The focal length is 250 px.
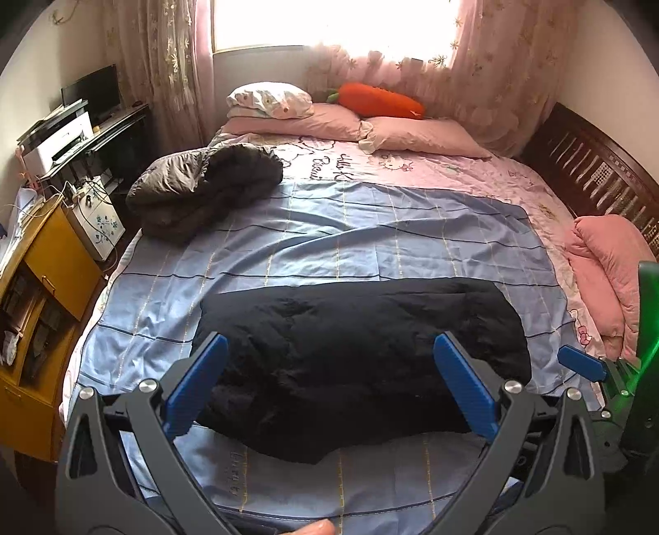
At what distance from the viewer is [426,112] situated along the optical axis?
119.4cm

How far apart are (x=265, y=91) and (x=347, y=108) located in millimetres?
431

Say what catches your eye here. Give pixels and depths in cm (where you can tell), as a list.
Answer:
- blue checked sheet (330, 239): 61.5 cm
- yellow cabinet (45, 288)
- orange carrot plush (379, 101): 108.9 cm
- black puffer jacket (363, 362): 31.5 cm
- grey-black jacket (202, 189): 55.6 cm

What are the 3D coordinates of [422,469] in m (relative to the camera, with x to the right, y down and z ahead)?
(0.156, 0.345, 0.302)

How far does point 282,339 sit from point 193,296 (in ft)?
0.860

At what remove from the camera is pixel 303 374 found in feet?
0.998

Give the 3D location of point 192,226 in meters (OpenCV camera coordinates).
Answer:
(-0.342, -0.093, 0.565)

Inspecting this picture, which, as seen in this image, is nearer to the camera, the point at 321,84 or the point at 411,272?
the point at 411,272

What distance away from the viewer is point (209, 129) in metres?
1.280

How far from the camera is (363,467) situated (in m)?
0.311

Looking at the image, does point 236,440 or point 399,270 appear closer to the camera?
point 236,440

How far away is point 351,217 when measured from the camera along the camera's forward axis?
68.0cm

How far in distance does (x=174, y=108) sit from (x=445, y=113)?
5.114 ft

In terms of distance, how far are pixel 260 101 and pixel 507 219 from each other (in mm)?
1119

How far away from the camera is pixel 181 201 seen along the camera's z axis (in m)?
0.541

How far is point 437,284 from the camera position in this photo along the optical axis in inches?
16.44

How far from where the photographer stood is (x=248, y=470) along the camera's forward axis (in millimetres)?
284

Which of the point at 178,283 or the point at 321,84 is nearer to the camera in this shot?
the point at 178,283
